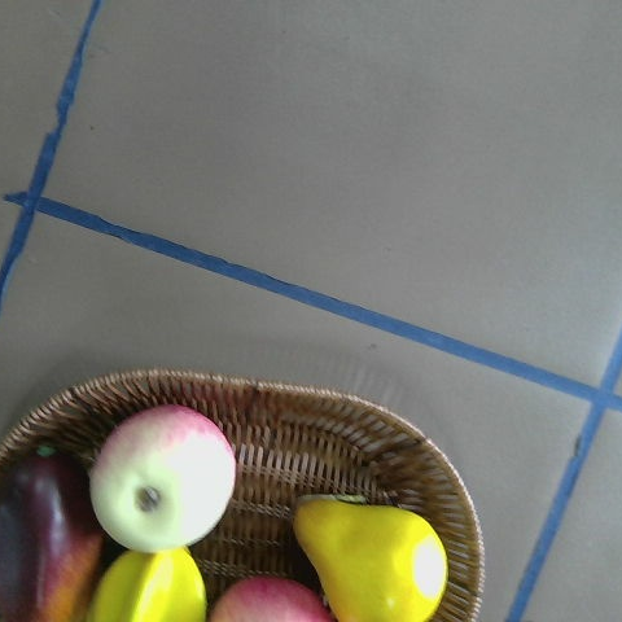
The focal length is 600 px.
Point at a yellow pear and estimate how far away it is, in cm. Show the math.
Pixel: (379, 557)
Edge pixels: (310, 559), (446, 559)
Size in the image = 446 - 310 = 136 px
Real size ~ 7.8 cm
Depth = focal length * real size / size in the image = 600 * 7.8 / 136 = 34.4 cm
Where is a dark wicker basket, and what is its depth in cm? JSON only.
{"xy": [301, 439], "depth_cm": 39.4}
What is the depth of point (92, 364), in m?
0.40
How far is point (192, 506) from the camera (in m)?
0.32
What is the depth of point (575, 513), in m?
0.41
